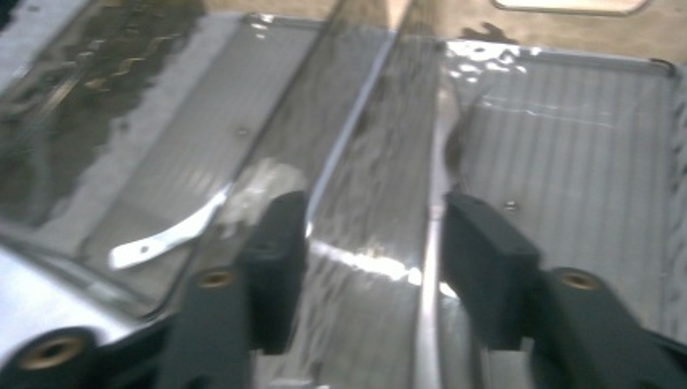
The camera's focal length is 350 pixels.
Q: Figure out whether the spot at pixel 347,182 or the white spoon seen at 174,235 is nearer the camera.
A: spot at pixel 347,182
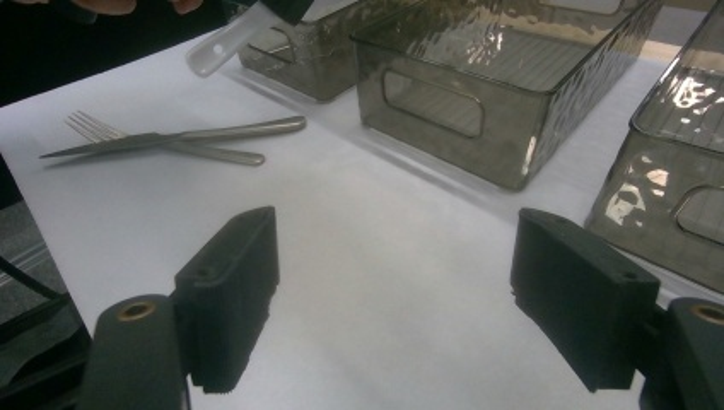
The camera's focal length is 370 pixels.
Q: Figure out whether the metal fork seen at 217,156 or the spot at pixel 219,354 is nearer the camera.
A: spot at pixel 219,354
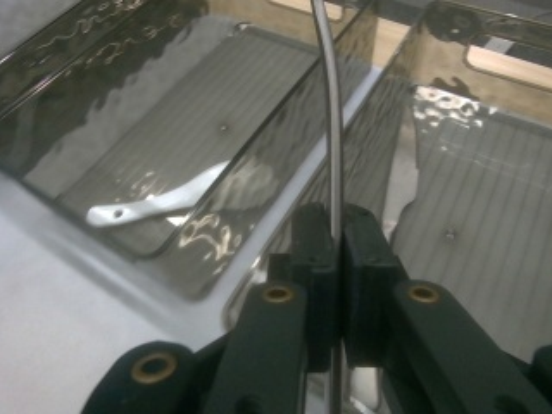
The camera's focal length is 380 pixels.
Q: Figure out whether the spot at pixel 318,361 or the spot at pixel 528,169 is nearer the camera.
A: spot at pixel 318,361
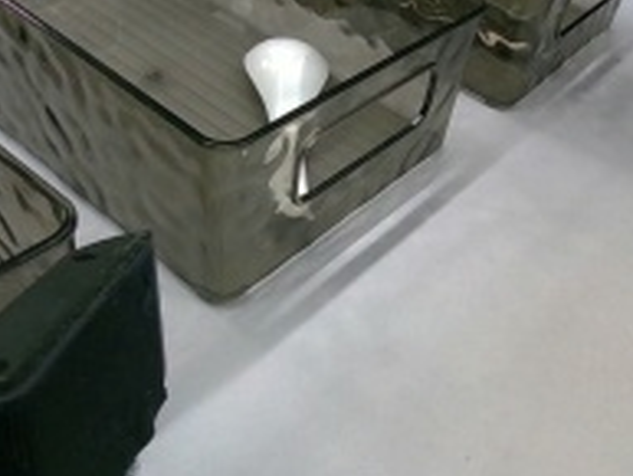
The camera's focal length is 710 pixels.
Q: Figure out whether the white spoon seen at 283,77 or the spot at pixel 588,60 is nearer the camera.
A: white spoon seen at 283,77
